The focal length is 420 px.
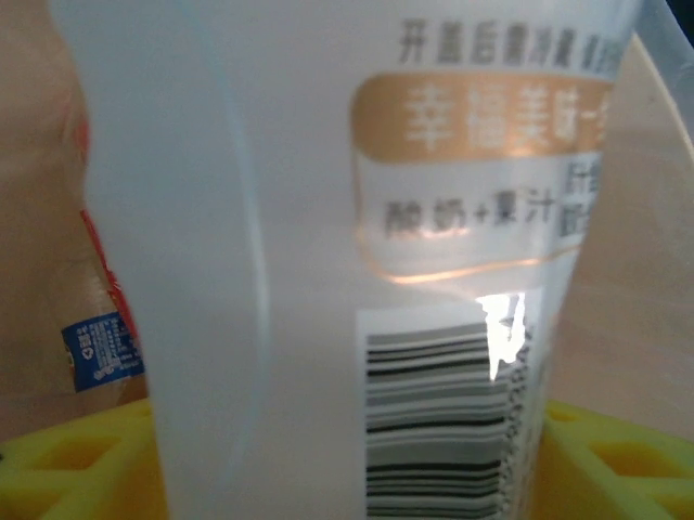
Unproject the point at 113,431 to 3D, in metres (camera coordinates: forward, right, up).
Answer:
(0.070, -0.039, -0.029)

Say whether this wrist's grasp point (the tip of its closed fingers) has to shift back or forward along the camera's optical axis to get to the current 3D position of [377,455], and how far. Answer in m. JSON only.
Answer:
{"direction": "back", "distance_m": 0.035}

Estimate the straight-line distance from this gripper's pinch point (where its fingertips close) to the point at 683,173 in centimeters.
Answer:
11.0

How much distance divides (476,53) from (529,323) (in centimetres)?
3.8

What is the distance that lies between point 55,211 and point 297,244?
25.1 centimetres

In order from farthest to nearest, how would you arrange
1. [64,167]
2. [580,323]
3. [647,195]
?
[64,167], [580,323], [647,195]

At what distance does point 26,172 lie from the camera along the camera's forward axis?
205 millimetres

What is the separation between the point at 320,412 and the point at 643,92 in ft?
0.417

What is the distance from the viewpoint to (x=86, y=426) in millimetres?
72

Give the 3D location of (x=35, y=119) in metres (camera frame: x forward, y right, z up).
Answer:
(0.187, -0.139, 0.063)

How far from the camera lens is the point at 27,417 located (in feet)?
0.842

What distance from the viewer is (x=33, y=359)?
0.865 feet

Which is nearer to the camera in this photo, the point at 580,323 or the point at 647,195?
the point at 647,195

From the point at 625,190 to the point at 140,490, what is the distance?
5.62 inches

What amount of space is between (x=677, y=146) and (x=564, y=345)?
0.232ft

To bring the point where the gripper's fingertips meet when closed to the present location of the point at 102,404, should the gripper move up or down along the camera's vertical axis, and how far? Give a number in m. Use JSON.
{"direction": "down", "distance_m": 0.057}

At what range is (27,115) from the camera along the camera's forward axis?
0.182 m

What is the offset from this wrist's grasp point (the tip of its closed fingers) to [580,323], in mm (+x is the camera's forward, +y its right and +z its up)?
(48, 78, 13)

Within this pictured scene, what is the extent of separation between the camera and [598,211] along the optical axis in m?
0.134

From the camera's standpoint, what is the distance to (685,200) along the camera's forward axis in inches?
4.50

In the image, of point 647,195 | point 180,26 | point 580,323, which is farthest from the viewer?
point 580,323

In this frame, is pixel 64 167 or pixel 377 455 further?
pixel 64 167

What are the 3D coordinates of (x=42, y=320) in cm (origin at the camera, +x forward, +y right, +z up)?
(27.1, -19.7, -3.9)

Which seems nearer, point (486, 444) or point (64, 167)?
point (486, 444)

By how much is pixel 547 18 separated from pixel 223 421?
0.069 metres

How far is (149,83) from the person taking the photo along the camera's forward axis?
0.172 feet

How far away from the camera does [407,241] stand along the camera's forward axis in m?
0.055
